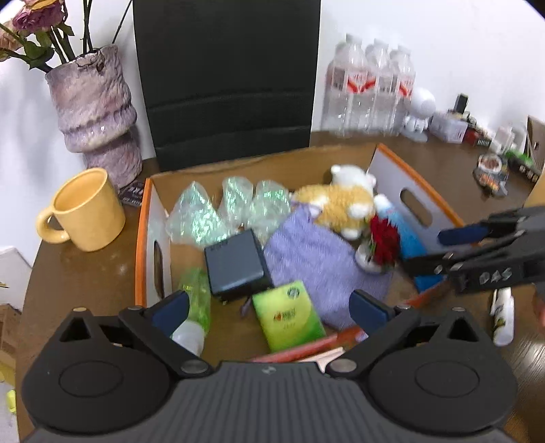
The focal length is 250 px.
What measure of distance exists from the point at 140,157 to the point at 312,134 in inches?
13.82

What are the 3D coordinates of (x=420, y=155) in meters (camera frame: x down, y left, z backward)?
(-0.163, -0.330, -0.473)

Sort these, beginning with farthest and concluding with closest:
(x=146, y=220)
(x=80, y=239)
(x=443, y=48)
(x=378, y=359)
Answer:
(x=443, y=48) > (x=80, y=239) > (x=146, y=220) > (x=378, y=359)

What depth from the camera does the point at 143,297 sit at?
176 millimetres

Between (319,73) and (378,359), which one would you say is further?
(319,73)

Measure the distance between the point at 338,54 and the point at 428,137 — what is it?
0.340m

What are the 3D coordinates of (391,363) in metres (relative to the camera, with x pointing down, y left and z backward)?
(0.036, -0.033, -0.056)

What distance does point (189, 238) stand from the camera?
0.273 m

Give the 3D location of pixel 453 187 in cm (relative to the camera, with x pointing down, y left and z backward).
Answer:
(-8.4, -36.2, -40.2)

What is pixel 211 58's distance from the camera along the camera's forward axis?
0.278 metres

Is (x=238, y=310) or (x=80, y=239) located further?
(x=80, y=239)

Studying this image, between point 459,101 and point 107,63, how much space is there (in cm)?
86.1

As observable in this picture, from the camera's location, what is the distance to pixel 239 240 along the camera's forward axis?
24.8cm

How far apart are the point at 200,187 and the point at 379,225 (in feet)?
0.668

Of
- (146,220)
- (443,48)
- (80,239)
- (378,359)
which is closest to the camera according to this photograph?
(378,359)

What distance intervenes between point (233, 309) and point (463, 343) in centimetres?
21.4

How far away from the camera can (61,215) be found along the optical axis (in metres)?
0.236

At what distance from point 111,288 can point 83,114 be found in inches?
9.57

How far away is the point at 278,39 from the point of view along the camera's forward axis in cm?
27.7

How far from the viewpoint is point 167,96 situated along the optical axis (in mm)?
299

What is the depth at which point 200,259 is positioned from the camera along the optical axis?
28.1 centimetres

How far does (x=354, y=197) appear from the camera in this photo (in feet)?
0.896

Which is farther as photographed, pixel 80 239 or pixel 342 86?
pixel 342 86
